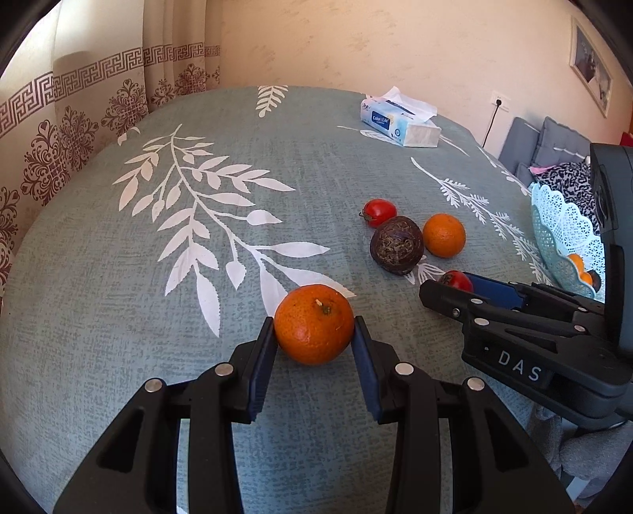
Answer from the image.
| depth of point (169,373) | 10.6 centimetres. |
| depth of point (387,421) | 6.3 centimetres. |
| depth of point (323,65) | 81.8 centimetres. |
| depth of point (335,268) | 17.0 centimetres. |
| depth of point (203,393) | 6.1 centimetres. |
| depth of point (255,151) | 26.5 centimetres. |
